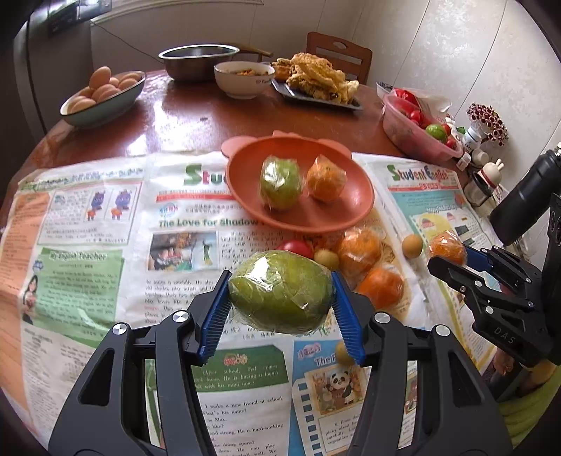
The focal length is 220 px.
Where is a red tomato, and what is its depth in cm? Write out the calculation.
Position in the image: (297, 246)
Edge pixels: (282, 243), (313, 251)
Size in pixels = √((313 − 282)² + (251 − 243)²) = 32 px
Actual size ≈ 2.5 cm
Depth = focal length × actual size ÷ size in pixels = 220 × 2.5 ÷ 32 = 17.2 cm
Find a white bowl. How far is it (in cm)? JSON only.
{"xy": [238, 86], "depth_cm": 30.6}
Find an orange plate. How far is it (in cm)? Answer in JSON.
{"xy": [308, 216], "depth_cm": 20.8}
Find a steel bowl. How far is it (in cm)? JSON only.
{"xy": [188, 64], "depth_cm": 30.8}
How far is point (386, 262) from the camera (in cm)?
19.9
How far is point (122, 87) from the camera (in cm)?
24.1
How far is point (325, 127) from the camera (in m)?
0.334
